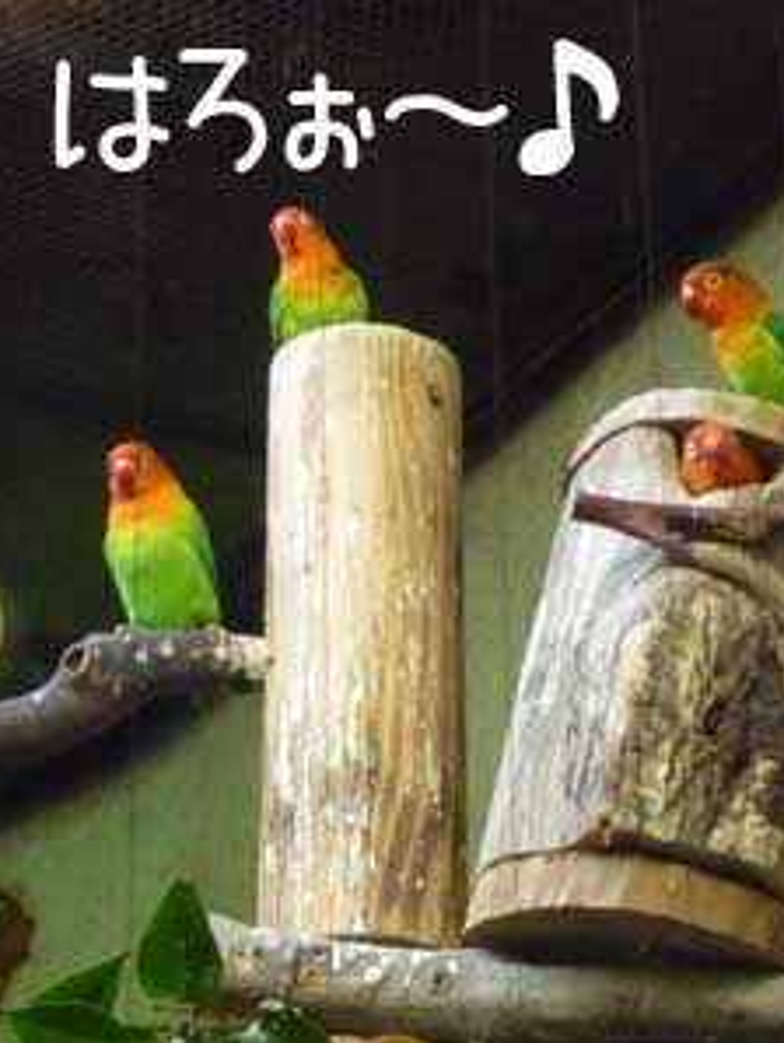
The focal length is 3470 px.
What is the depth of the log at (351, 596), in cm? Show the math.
Edges: (362, 324), (362, 937)
Actual size ≈ 30.5 cm
Size in pixels = 937 - 324 = 613 px
Distance from the camera = focal length · actual size / size in pixels = 3470 · 30.5 / 613 = 172.7 cm
